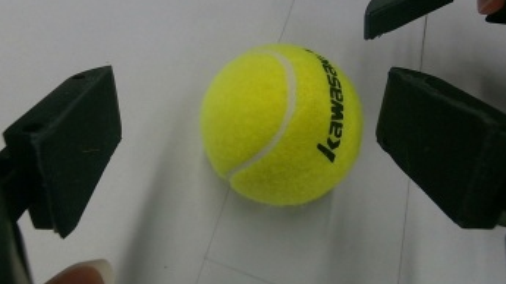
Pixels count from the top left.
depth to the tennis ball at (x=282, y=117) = 10.7 centimeters.
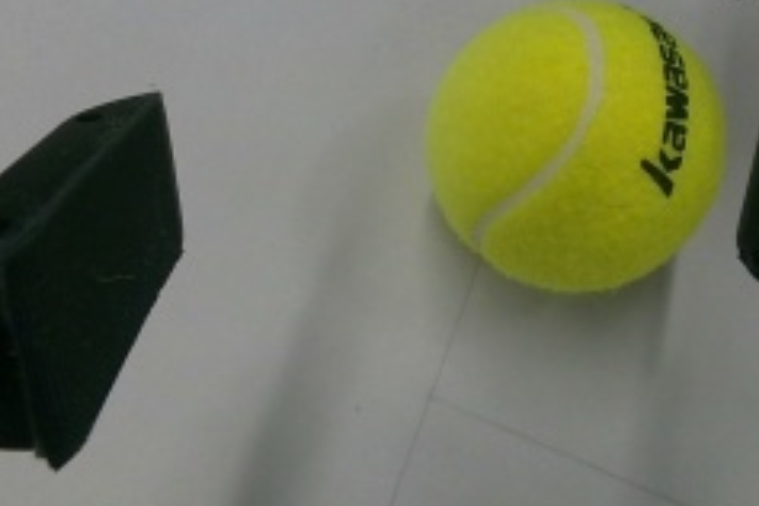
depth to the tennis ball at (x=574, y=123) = 13.3 centimeters.
